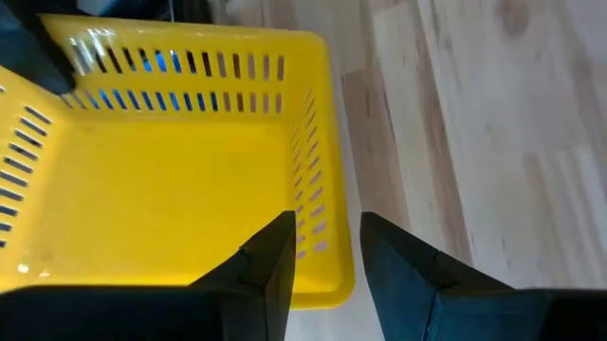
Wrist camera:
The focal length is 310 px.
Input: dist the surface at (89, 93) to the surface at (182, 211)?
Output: 9.9cm
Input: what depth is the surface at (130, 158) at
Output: 21.7cm
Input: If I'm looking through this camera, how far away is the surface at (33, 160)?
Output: 20.4cm
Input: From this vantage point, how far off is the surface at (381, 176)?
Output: 29.3cm
